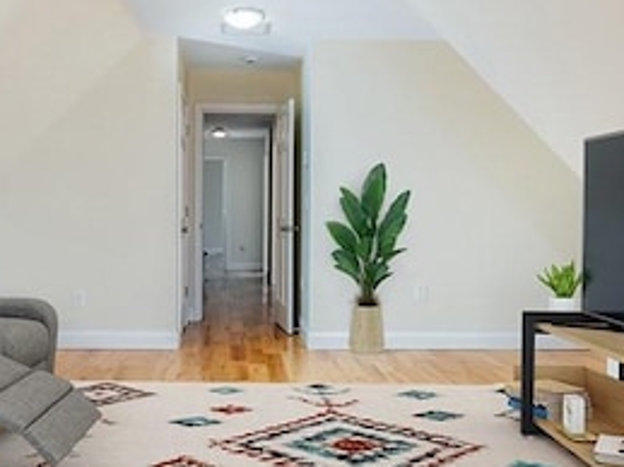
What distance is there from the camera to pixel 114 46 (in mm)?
6379

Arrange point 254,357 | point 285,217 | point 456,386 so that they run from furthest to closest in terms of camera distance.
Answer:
point 285,217 → point 254,357 → point 456,386

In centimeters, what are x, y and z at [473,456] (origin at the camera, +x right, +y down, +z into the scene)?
(63, 88, 386)

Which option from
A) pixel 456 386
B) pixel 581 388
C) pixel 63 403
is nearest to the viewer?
pixel 63 403

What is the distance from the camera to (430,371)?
587cm

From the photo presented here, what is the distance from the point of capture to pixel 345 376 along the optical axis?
5.66 m

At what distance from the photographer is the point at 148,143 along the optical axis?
6608mm

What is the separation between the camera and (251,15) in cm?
588

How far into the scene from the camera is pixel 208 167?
601 inches

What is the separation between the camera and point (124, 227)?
6602mm

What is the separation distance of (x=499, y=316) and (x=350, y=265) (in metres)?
1.18

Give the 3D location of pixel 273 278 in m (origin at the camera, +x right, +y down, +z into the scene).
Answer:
(-0.39, 0.44, 9.62)

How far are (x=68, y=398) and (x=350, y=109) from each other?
3880 millimetres

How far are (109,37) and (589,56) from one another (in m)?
3.22

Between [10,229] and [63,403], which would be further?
[10,229]

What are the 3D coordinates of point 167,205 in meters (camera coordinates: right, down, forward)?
(-1.01, -0.19, 6.64)

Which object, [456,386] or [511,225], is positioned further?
[511,225]

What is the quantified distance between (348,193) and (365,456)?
2948 mm

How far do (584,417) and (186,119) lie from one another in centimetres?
484

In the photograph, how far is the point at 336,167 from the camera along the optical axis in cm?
674

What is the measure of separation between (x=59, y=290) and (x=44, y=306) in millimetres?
1989

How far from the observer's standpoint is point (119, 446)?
3849 millimetres

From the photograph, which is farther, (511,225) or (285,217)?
(285,217)
